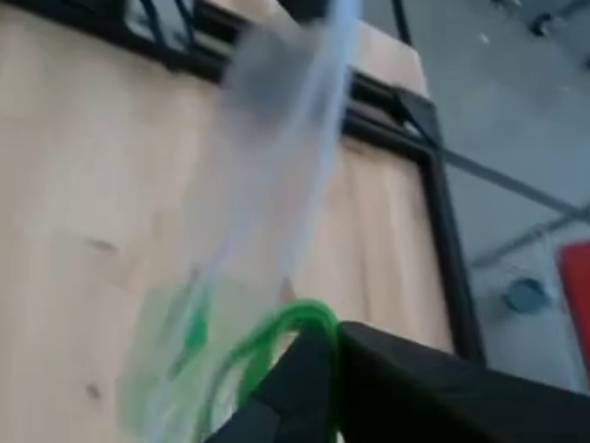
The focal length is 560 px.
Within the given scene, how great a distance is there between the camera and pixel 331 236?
488 mm

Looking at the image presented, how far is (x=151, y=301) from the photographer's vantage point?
36.3 cm

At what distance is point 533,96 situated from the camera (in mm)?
2830

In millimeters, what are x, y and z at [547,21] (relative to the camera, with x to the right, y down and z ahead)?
(1399, -1106, 3195)

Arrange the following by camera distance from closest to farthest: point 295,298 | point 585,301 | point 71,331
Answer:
point 71,331, point 295,298, point 585,301

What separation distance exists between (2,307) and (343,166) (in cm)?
32.9

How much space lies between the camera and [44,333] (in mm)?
315

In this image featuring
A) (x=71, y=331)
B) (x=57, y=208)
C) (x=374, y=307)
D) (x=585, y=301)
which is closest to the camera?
(x=71, y=331)

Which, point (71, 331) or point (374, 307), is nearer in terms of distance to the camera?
point (71, 331)

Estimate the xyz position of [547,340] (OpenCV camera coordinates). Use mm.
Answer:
(853, 403, 1898)

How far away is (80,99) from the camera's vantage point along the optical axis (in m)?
0.403

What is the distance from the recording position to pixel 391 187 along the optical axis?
56.9 centimetres

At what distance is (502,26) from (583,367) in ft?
7.379

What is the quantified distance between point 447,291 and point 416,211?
0.088 meters

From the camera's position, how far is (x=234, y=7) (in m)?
0.549

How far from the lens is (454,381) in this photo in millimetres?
70

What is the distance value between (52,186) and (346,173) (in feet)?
0.900

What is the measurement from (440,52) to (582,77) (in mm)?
1354

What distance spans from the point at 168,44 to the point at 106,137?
0.335ft

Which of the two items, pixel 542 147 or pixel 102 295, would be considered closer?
pixel 102 295

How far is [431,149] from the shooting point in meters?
0.606

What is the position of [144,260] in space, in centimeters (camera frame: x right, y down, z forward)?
(-10.2, 2.6, 37.4)

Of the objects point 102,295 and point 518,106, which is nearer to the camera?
point 102,295
